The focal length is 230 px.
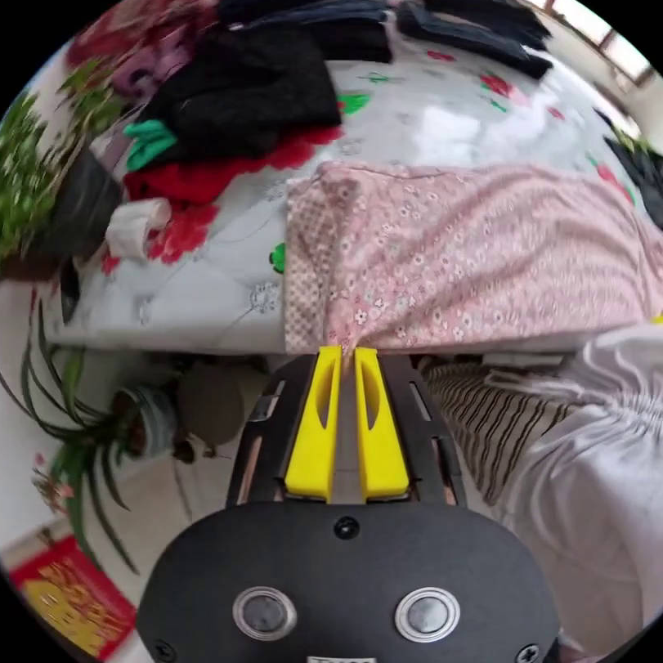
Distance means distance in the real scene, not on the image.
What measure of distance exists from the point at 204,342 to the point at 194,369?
1.909ft

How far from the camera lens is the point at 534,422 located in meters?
0.205

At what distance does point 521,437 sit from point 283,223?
0.402 m

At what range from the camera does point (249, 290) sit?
0.246 m

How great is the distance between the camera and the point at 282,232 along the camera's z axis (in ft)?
0.814

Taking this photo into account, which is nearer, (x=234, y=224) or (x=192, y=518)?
(x=234, y=224)

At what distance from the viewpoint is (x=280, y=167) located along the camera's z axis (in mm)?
261

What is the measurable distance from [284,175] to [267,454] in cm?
31.2

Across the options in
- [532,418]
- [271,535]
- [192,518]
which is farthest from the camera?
[192,518]

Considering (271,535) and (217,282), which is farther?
(217,282)

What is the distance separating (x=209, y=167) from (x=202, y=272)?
0.507 ft

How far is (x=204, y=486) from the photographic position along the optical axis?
111.2 centimetres

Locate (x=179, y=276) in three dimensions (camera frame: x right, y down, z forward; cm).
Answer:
(-19.6, -7.2, 25.8)

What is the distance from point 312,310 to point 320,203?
11.6cm

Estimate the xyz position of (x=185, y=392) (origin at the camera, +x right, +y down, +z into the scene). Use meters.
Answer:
(-0.539, 0.211, 0.730)

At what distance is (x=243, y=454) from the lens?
2.65 inches

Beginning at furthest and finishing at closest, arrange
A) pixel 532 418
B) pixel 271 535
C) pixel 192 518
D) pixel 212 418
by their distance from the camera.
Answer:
pixel 192 518
pixel 212 418
pixel 532 418
pixel 271 535

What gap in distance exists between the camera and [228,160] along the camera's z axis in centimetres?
25.6

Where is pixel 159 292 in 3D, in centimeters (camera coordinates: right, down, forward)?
(-23.2, -5.6, 26.0)

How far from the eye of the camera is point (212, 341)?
267mm

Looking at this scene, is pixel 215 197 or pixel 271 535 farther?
pixel 215 197

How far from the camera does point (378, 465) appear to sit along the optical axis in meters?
0.063

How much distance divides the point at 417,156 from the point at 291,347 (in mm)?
293
